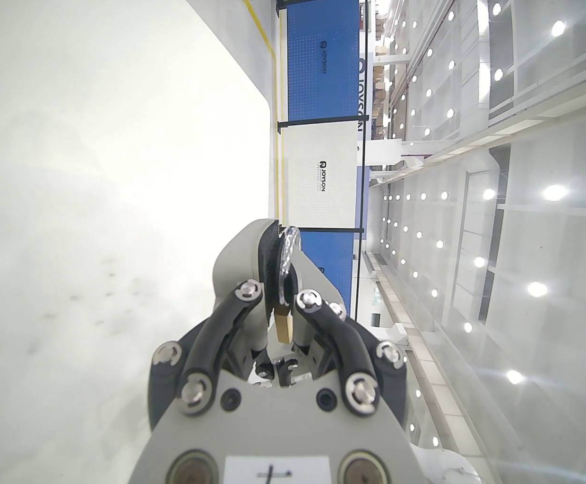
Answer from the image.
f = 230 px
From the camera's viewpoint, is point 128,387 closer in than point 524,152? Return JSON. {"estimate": true}
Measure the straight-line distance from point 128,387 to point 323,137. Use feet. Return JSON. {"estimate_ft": 10.4}
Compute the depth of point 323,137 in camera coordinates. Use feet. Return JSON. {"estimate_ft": 9.6}
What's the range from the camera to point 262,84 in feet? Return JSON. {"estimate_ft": 7.7}
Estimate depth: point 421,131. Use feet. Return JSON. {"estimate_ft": 32.1}
